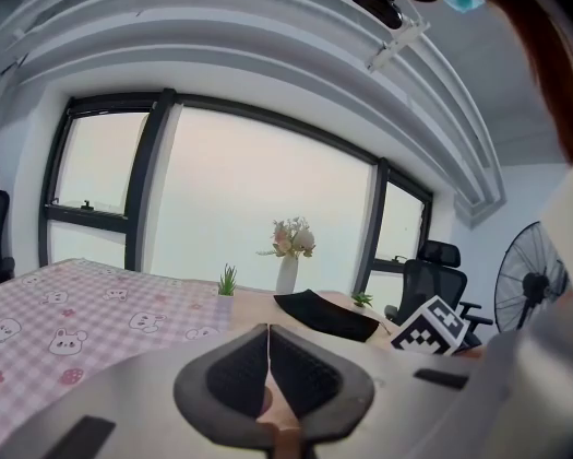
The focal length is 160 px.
* **point [353, 200] z distance from camera:** 1313 mm
* **camera depth of point [351, 184]:** 1303 mm
* **point [298, 108] / point [120, 293] distance:** 1269 mm
* **range to point [120, 293]:** 333 mm
* **point [353, 200] → point [351, 184] length:** 133 mm
